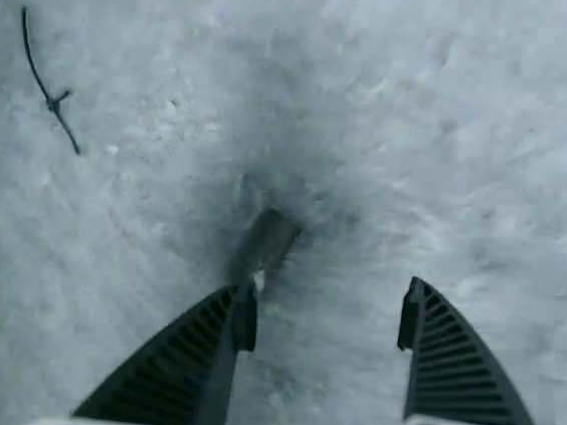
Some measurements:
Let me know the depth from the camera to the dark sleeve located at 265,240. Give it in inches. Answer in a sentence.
The estimated depth of the dark sleeve located at 265,240 from the camera is 7.6in.
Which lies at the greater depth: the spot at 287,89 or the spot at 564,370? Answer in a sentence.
Of the spot at 287,89 and the spot at 564,370, the one with the larger depth is the spot at 287,89.
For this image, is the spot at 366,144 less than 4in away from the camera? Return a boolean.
False
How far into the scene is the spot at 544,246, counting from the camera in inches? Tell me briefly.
The spot at 544,246 is at a depth of 6.9in.
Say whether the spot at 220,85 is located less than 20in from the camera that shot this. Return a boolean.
True
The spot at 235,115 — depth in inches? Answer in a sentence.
The distance between the lens and the spot at 235,115 is 8.6in.
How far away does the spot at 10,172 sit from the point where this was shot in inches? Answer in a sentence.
Seen from the camera, the spot at 10,172 lies at a depth of 8.9in.
